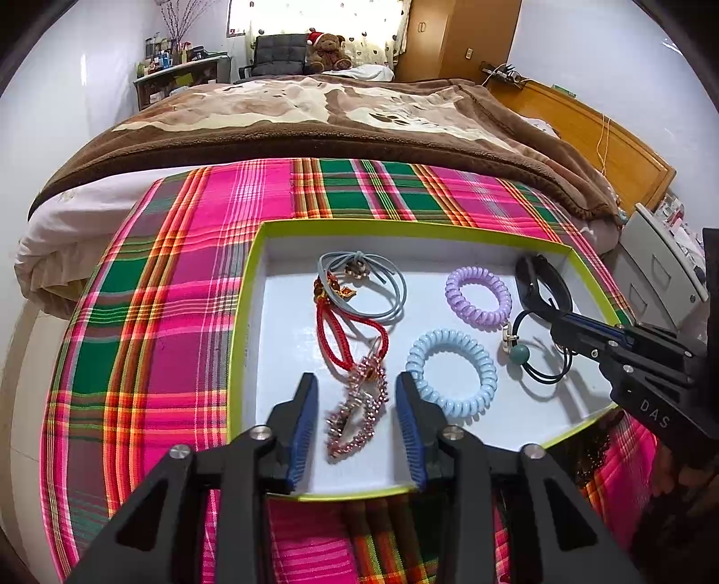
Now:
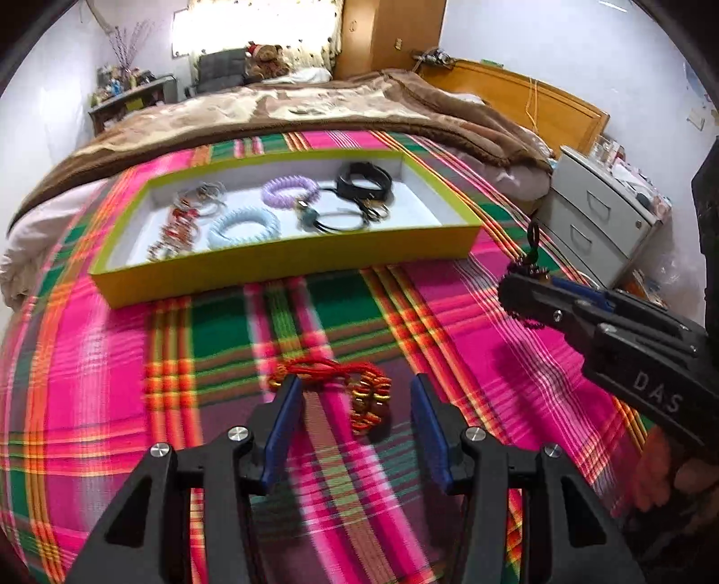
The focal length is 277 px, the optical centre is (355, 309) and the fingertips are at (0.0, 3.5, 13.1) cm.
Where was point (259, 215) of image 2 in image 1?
[466, 343]
